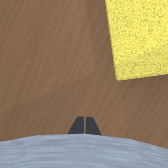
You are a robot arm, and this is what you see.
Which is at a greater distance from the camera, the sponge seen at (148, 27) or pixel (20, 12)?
Farther: pixel (20, 12)
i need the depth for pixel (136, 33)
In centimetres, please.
Pixel (136, 33) sits about 19.6 centimetres away.
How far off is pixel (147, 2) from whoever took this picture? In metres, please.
Its depth is about 0.189 metres.
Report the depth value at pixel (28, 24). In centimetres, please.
Looks like 29.4 centimetres.
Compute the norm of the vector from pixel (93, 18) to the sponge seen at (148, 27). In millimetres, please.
Close to 77 millimetres.
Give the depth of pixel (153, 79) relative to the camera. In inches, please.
Around 8.7 inches.
